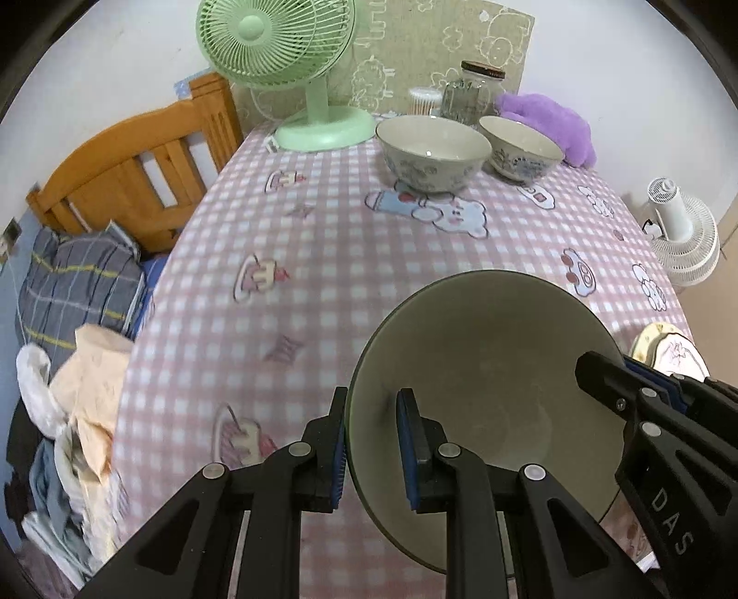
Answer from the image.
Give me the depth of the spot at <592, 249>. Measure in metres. 0.270
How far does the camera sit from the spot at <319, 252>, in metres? 0.251
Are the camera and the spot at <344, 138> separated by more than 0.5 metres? Nope
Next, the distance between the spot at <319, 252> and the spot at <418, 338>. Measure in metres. 0.163
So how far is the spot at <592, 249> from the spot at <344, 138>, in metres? 0.371
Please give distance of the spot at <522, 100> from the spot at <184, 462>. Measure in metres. 0.684
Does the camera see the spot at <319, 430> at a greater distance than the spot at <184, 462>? Nope
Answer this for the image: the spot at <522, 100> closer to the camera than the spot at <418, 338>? Nope
